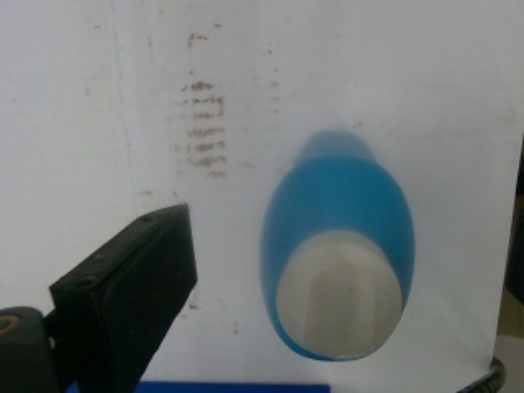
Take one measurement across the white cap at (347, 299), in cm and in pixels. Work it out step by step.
Real size ≈ 3.1 cm
Edge pixels: (286, 269), (395, 324)
Size in pixels = √((395 − 286)² + (324 − 269)²) = 122 px
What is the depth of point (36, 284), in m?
0.302
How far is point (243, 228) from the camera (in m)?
0.284
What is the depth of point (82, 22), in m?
0.254
